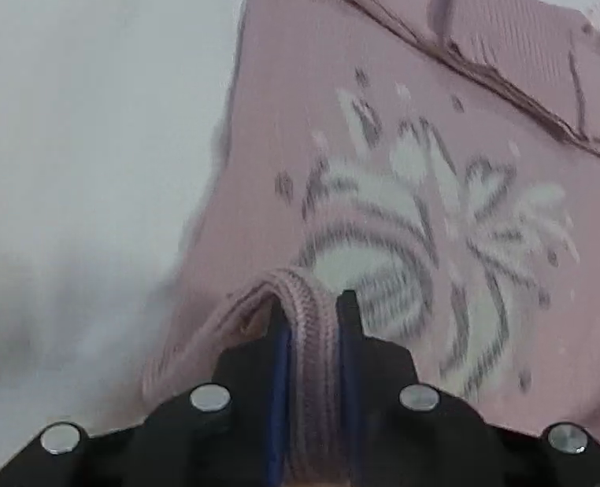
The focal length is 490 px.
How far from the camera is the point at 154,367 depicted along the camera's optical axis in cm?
17.3

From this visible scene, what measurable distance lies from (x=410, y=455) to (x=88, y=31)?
21.2 centimetres

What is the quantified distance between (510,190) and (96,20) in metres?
0.276

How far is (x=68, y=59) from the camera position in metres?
0.186

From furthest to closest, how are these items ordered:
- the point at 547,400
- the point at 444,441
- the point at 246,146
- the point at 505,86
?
the point at 505,86 > the point at 547,400 > the point at 246,146 > the point at 444,441

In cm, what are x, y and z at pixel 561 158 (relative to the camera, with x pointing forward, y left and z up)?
(35.1, -21.4, 6.5)

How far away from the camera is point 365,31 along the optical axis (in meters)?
0.281

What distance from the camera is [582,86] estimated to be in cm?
39.2

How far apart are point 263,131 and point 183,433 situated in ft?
0.569

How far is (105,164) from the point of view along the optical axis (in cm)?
18.8

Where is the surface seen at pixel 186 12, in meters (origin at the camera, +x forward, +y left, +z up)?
(0.220, 0.059, 0.116)

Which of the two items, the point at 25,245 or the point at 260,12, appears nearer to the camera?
the point at 25,245

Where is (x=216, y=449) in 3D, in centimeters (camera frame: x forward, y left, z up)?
(7.3, 1.4, -3.4)

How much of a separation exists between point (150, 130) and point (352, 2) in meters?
0.167

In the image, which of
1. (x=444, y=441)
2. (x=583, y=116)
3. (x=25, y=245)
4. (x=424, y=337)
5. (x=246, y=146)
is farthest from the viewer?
(x=583, y=116)

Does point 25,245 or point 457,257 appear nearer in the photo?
point 25,245

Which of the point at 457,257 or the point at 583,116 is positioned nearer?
the point at 457,257

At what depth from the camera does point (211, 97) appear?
0.217 m

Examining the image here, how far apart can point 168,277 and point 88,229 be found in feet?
0.123

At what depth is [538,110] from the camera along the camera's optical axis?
0.345 metres

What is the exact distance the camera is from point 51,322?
0.543ft

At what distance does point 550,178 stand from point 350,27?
195 mm

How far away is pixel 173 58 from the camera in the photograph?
21.2 centimetres
